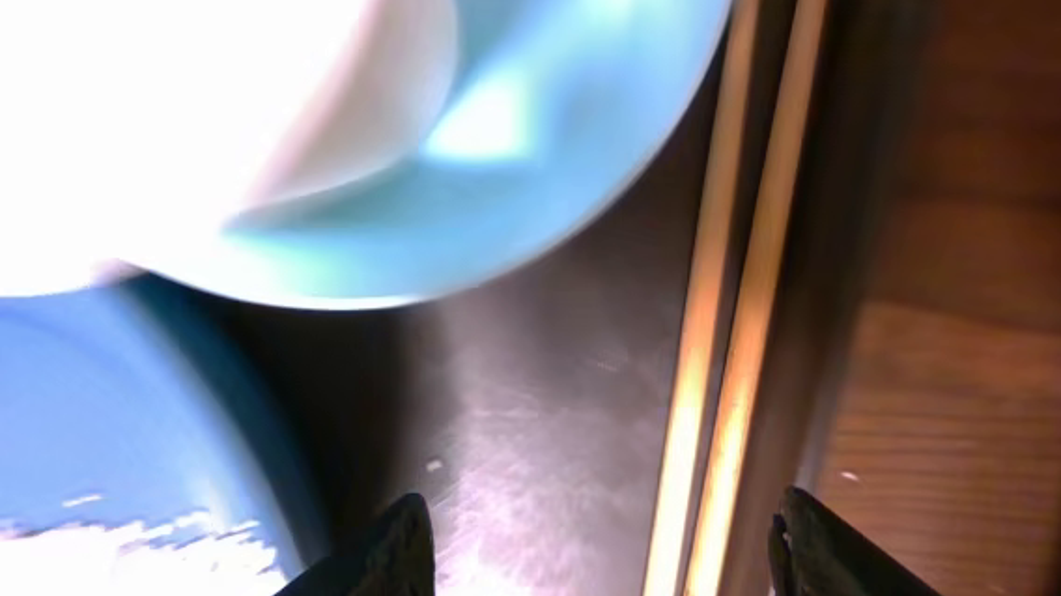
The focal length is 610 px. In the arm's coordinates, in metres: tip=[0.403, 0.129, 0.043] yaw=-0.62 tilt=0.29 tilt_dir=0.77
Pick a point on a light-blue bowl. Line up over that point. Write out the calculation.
Light-blue bowl: pixel (424, 249)
Going straight down, the gripper lands at: (581, 434)
Offset right in the picture ≈ -0.027 m
Offset up in the picture ≈ 0.046 m
Picture right, in the arm's axes = (cos(yaw), sin(yaw)) = (cos(-0.62), sin(-0.62)) = (0.814, -0.581)
Picture up, in the arm's axes = (-sin(yaw), cos(yaw)) = (0.581, 0.814)
Move = offset right · picture right + offset up · picture up = -0.027 · (0.814, -0.581) + 0.046 · (0.581, 0.814) = (0.005, 0.053) m
Target = tip + move = (0.403, 0.129) + (0.005, 0.053) = (0.408, 0.182) m
Length of the move = √(0.005² + 0.053²) = 0.053 m
Lined up before moving (within 0.02 m)? 0.053 ≥ 0.02, so no
